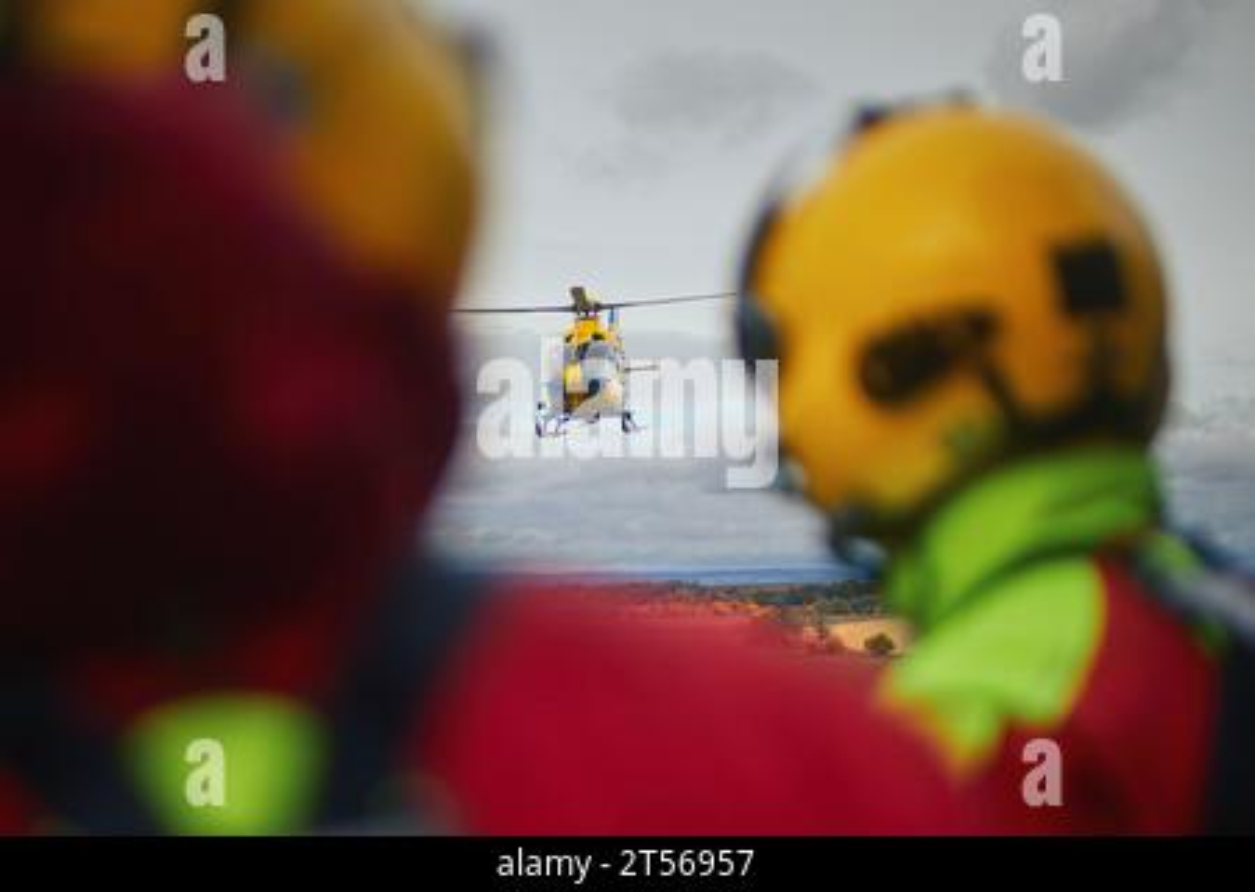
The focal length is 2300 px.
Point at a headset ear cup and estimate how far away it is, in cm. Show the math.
Location: (924, 355)
Edges: (860, 383), (994, 321)
Apparent size = sqrt((994 - 860)^2 + (383 - 321)^2) = 148 px
Real size: about 9.4 cm
Distance from the camera = focal length * real size / apparent size = 2300 * 9.4 / 148 = 146.1 cm
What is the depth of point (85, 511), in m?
1.001
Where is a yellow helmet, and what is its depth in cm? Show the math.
Location: (952, 310)
Edges: (779, 411), (1130, 204)
Apparent size = sqrt((1130 - 779)^2 + (411 - 204)^2) = 407 px
Real size: about 26.2 cm
Distance from the camera = focal length * real size / apparent size = 2300 * 26.2 / 407 = 148.1 cm
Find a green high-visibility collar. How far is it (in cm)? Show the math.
Location: (1022, 525)
Edges: (888, 586), (1153, 466)
Apparent size = sqrt((1153 - 888)^2 + (586 - 466)^2) = 291 px
Real size: about 18.9 cm
Distance from the camera = focal length * real size / apparent size = 2300 * 18.9 / 291 = 149.4 cm
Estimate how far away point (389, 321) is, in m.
1.026
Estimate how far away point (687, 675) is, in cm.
109.8
